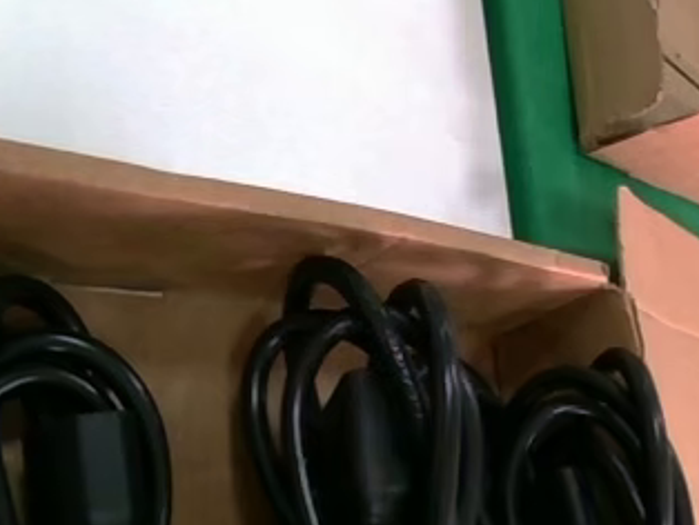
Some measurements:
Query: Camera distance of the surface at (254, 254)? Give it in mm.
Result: 201
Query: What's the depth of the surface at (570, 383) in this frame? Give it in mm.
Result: 226
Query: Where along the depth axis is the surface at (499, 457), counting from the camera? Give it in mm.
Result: 223
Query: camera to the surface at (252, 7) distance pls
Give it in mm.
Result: 283
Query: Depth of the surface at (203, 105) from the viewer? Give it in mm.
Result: 258
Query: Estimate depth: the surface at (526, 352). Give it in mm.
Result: 262
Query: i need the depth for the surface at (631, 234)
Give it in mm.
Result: 283
